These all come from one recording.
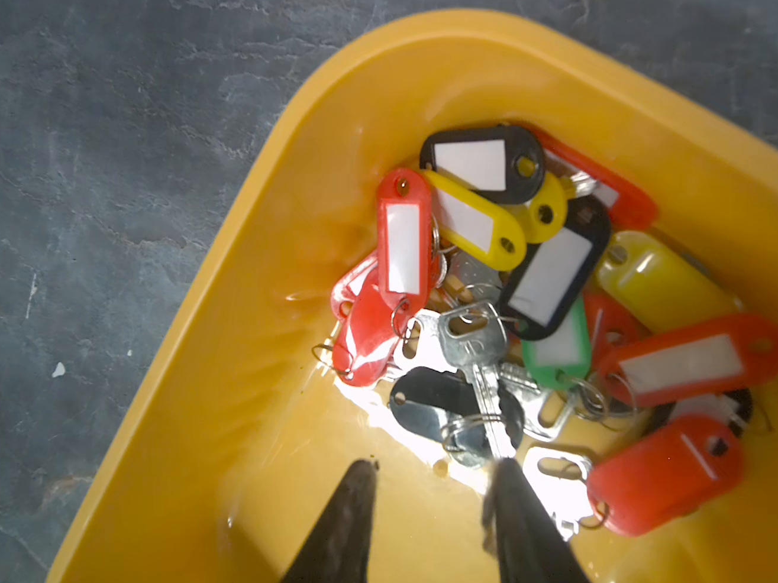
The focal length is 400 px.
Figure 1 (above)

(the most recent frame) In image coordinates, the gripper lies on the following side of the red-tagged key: left.
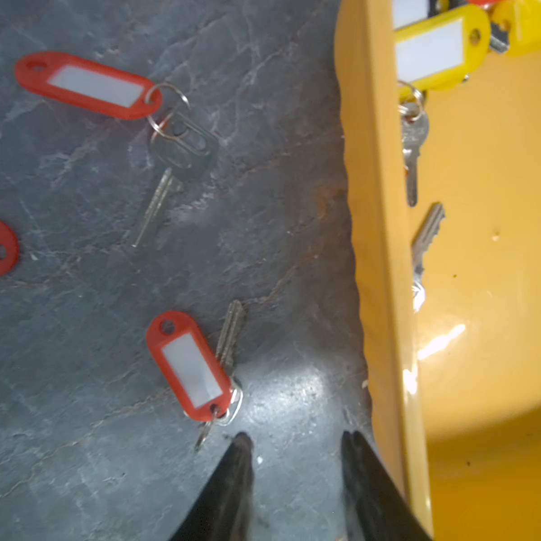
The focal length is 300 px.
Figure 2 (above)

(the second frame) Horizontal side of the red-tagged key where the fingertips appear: right
